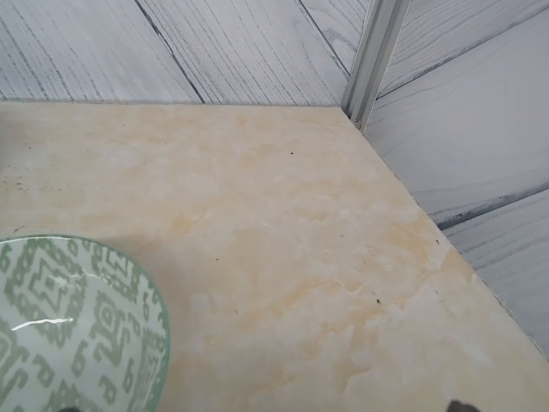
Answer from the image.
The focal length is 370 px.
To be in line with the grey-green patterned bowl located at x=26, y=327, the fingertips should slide 0.118 m left.
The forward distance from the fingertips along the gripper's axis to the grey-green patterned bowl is 0.072 m.
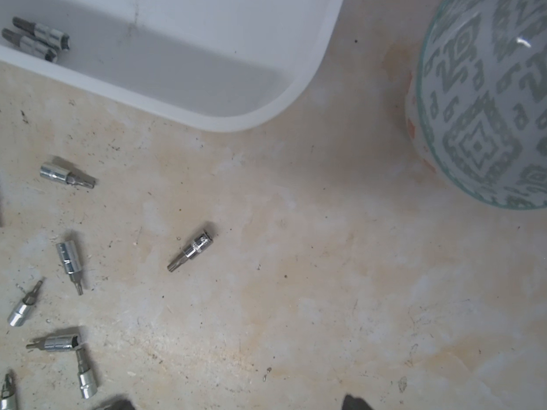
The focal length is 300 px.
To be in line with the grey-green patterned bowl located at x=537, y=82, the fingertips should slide 0.177 m right.
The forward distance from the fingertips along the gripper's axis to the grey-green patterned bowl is 0.136 m.
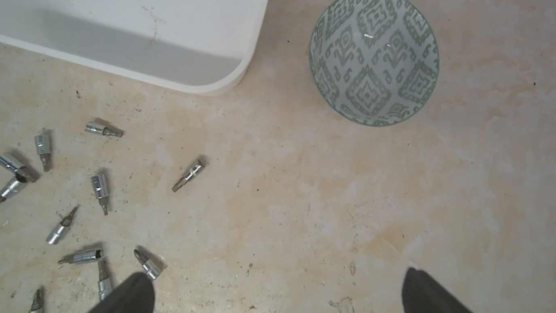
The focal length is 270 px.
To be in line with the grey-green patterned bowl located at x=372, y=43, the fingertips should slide 0.095 m right.
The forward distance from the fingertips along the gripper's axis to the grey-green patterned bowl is 0.228 m.
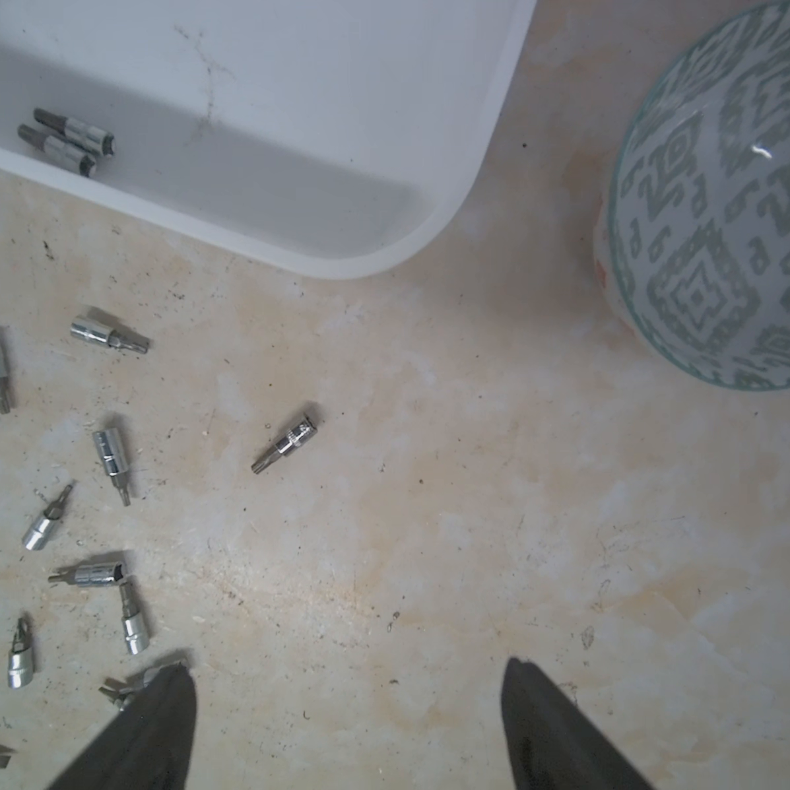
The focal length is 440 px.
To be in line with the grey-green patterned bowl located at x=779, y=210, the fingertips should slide 0.180 m right.
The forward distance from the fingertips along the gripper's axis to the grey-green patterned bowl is 0.144 m.
